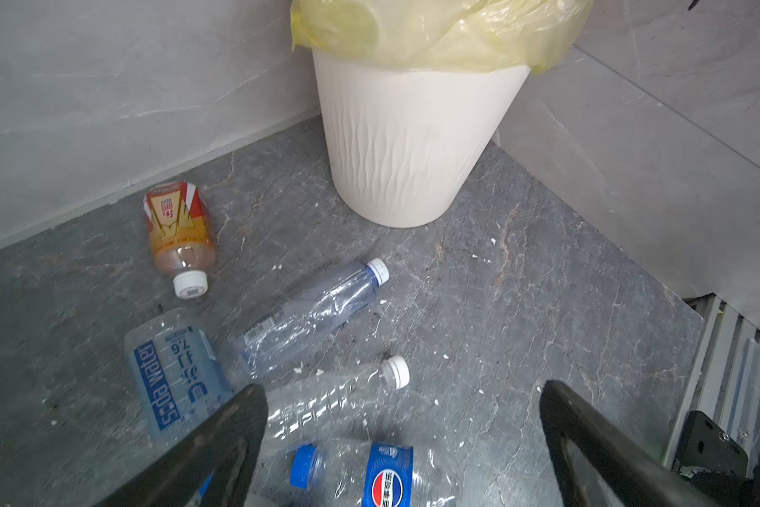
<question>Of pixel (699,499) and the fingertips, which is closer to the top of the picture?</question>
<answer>the fingertips</answer>
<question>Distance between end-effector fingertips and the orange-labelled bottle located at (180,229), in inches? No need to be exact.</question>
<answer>about 14 inches</answer>
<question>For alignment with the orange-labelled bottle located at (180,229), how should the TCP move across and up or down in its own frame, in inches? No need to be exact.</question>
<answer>10 inches to the left, 2 inches down</answer>
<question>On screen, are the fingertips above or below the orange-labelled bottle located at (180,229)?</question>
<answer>below</answer>
